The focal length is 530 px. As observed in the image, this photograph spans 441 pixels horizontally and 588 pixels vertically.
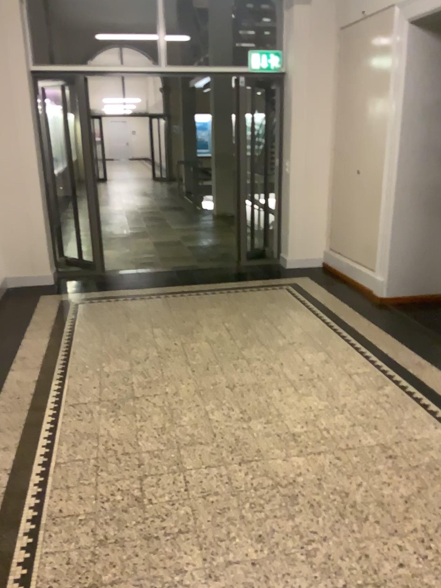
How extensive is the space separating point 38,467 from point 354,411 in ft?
5.61

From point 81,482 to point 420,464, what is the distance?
1594 millimetres

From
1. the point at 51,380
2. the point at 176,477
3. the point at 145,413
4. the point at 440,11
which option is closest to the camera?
the point at 176,477

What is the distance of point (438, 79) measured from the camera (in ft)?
14.6

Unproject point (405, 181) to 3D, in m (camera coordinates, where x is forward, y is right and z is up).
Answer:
(4.63, 1.60, 0.97)

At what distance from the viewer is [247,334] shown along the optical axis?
421 cm

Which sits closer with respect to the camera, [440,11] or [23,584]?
[23,584]

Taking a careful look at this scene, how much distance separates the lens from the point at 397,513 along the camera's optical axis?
222 cm

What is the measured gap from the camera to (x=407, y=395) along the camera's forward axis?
3188 mm

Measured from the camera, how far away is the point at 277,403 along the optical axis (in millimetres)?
3149

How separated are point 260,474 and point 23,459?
1163mm

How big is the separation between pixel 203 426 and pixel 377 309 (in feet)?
7.75

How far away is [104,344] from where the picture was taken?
404 cm

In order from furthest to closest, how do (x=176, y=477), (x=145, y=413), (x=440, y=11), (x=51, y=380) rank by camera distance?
(x=440, y=11) → (x=51, y=380) → (x=145, y=413) → (x=176, y=477)

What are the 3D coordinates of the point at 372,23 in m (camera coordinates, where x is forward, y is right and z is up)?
(4.82, 1.37, 2.43)

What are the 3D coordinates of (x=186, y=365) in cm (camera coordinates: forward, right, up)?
(368, -24, -49)

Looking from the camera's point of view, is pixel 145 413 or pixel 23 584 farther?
pixel 145 413

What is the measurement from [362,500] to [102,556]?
1097 millimetres

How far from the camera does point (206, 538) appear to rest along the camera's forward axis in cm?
209

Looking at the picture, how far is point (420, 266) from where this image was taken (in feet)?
16.0

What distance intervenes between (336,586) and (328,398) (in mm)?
1413

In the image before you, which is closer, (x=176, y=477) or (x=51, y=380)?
(x=176, y=477)

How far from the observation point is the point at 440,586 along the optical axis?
1.85 meters
